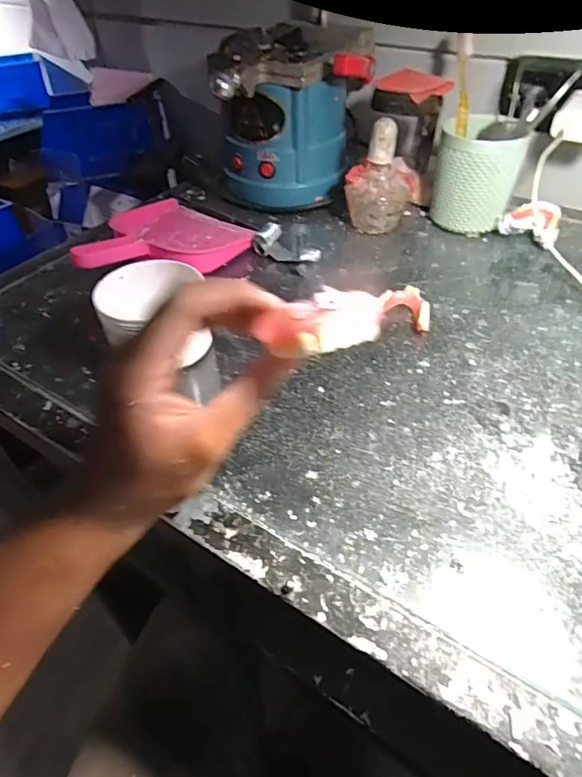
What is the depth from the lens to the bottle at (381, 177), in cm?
57.7
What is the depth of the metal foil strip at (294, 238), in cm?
56.1
